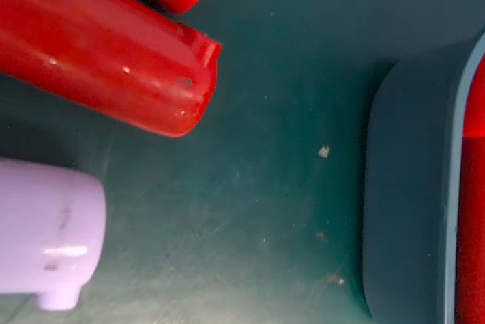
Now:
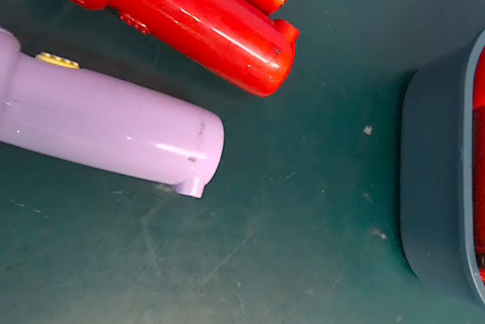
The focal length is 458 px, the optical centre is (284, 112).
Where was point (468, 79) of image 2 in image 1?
[459, 103]
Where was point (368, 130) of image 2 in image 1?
[324, 152]
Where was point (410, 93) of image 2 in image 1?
[381, 99]
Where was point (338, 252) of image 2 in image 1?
[285, 309]
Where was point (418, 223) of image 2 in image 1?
[385, 272]
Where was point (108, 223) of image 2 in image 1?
out of view
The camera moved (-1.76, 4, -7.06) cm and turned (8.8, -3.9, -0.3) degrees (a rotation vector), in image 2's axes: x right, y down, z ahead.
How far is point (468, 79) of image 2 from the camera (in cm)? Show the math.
In image 1: (459, 103)
Lens distortion: small
Corrected for the turn = (459, 103) rotated by (-8.8, 3.9, 0.3) degrees = (497, 176)
Shift in y = 176 − 79 = 97 px
Pixels from centre = 176 − 112 = 64 px
Depth = (focal length × move down − pixels from centre × move ahead) ÷ shift = (458 × 4 − 64 × (-7.06)) ÷ 97 = (1832 − (-451.84)) ÷ 97 = 2283.84 ÷ 97 = 23.5 cm
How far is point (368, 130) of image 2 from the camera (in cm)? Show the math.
In image 1: (324, 152)
Lens distortion: small
Corrected for the turn = (324, 152) rotated by (-8.8, 3.9, 0.3) degrees = (357, 225)
Shift in y = 225 − 130 = 95 px
Pixels from centre = 225 − 112 = 113 px
Depth = (focal length × move down − pixels from centre × move ahead) ÷ shift = (458 × 4 − 113 × (-7.06)) ÷ 95 = (1832 − (-797.78)) ÷ 95 = 2629.78 ÷ 95 = 27.7 cm
